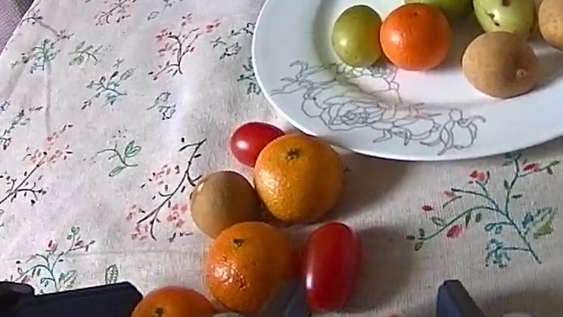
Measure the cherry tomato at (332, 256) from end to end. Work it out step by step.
Physical size ≈ 3.0 cm
Endpoints: (332, 222), (332, 311)
Size in the image = 311 − 222 = 89 px
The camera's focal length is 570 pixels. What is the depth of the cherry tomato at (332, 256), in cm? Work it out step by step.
Distance from the camera = focal length × physical size ÷ size in the image = 570 × 3.0 ÷ 89 = 19.2 cm
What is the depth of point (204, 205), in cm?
20.5
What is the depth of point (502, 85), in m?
0.21
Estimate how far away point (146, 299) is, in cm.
18.3
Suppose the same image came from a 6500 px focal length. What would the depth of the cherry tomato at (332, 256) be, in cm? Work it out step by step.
Distance from the camera = focal length × physical size ÷ size in the image = 6500 × 3.0 ÷ 89 = 219.1 cm
